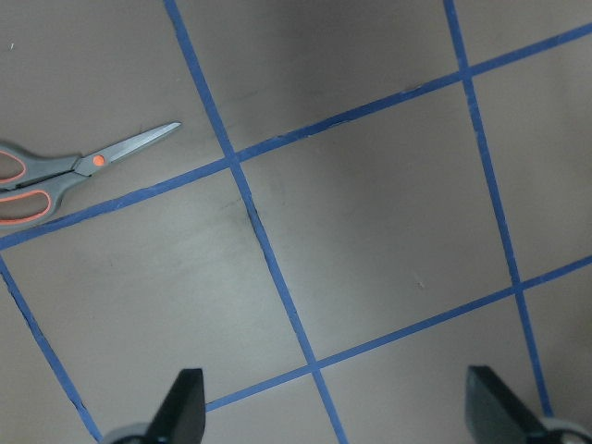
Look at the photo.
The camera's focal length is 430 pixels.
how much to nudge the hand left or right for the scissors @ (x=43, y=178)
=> Should be 24.6 cm left.
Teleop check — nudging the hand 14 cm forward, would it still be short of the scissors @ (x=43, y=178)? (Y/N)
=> Y
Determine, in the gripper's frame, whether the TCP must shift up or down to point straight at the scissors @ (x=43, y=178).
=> Move up.
